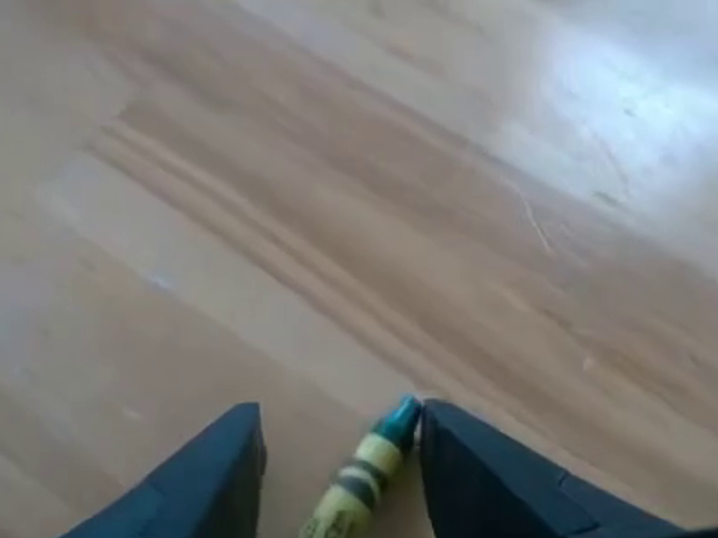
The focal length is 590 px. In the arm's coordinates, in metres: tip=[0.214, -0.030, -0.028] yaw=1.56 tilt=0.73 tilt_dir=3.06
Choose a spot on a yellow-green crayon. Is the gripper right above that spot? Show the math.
Yellow-green crayon: at (335, 513)
Going straight down, the gripper lands at: (338, 428)
Offset right in the image ≈ -0.003 m
Offset up in the image ≈ -0.016 m
Image right, in the arm's axes = (cos(yaw), sin(yaw)) = (cos(1.56), sin(1.56)) = (0.011, 1.000)
Image up, in the arm's axes = (-sin(yaw), cos(yaw)) = (-1.000, 0.011)
Move = offset right × image right + offset up × image up = -0.003 × (0.011, 1.000) + (-0.016) × (-1.000, 0.011) = (0.016, -0.003) m
Goal = tip + move = (0.214, -0.030) + (0.016, -0.003) = (0.230, -0.033) m
Length of the move = √(0.016² + (-0.003)²) = 0.016 m
Lined up (within 0.02 m)? 0.016 < 0.02, so yes
